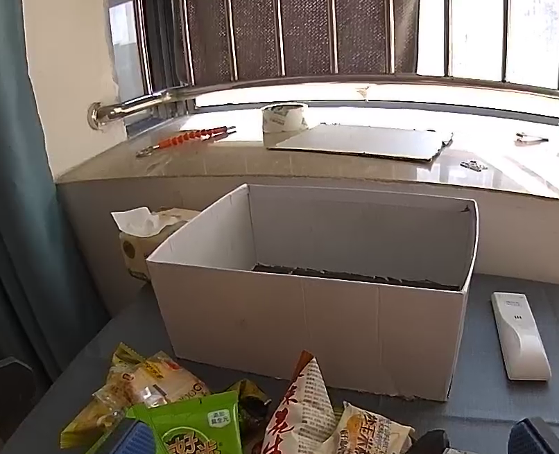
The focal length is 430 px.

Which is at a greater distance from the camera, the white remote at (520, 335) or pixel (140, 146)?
Pixel (140, 146)
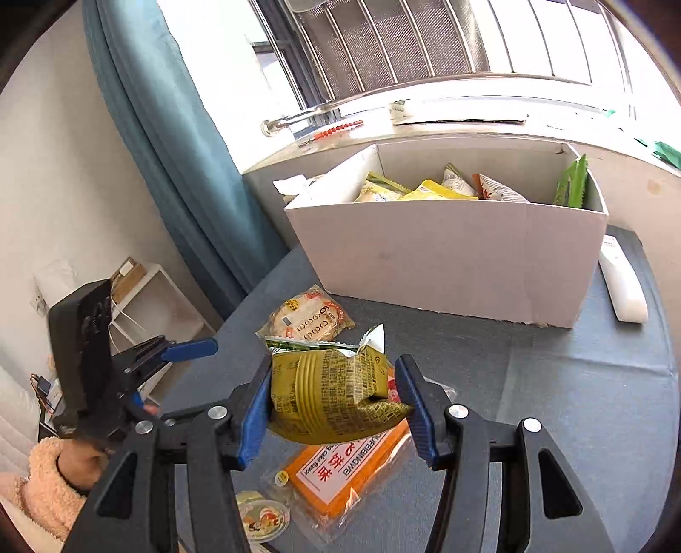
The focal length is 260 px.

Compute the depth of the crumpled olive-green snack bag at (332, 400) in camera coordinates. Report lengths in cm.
8.1cm
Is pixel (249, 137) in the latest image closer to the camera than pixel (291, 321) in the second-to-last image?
No
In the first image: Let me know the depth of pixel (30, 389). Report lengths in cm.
13.0cm
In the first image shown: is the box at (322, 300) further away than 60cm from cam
No
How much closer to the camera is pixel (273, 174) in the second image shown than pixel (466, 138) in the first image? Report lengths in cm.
15.2cm
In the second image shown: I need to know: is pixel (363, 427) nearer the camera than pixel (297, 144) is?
Yes
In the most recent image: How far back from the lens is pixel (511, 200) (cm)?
22.6cm
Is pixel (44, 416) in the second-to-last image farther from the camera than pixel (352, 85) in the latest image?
No
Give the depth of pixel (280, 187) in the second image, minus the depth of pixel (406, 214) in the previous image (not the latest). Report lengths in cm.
-7.7cm
